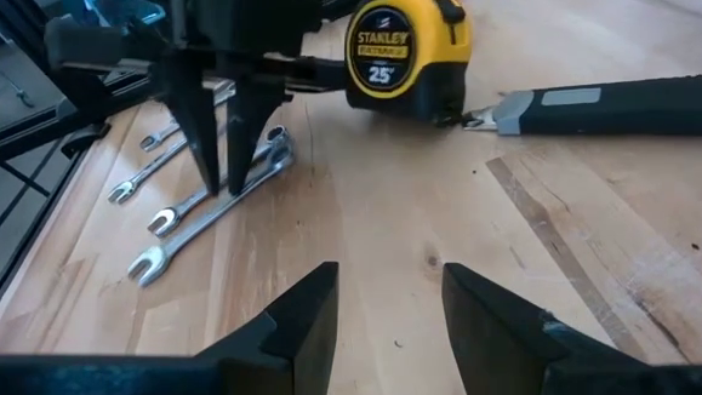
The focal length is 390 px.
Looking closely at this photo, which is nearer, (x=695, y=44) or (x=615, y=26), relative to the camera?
(x=695, y=44)

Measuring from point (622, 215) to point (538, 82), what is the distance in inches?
4.84

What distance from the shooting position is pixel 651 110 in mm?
192

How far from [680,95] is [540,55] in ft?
0.379

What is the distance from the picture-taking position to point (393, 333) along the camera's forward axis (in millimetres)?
175

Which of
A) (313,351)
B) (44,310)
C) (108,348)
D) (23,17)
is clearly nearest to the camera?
(313,351)

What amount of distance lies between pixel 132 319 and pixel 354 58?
0.214 metres

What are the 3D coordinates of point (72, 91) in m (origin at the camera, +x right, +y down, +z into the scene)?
(-0.338, -0.128, 0.478)

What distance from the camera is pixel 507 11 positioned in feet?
1.157

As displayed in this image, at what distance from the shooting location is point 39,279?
0.297m

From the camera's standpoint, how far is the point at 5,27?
424mm

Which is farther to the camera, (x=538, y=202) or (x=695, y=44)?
(x=695, y=44)

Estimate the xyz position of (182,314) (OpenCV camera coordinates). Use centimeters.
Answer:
(-9.7, 6.8, 22.5)

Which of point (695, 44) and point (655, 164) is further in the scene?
point (695, 44)

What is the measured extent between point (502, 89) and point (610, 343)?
0.607 ft

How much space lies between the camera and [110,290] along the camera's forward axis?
0.261m

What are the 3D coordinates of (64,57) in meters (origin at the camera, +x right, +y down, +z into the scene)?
(-0.172, -0.084, 0.237)

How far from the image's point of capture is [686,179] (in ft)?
0.590

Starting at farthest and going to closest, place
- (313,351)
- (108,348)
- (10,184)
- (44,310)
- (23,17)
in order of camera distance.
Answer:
(10,184) → (23,17) → (44,310) → (108,348) → (313,351)

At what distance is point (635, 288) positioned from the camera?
0.505 feet

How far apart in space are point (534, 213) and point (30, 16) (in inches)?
20.97

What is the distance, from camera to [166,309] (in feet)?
0.761

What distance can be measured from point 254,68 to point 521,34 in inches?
8.43
